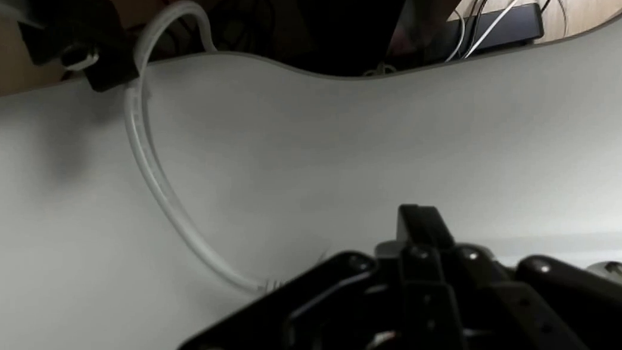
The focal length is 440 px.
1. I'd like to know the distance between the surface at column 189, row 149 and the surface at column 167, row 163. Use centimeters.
Approx. 1.4 cm.
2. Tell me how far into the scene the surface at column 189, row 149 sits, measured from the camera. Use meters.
Approx. 0.237 m.
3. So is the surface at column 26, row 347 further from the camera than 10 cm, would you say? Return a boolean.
True
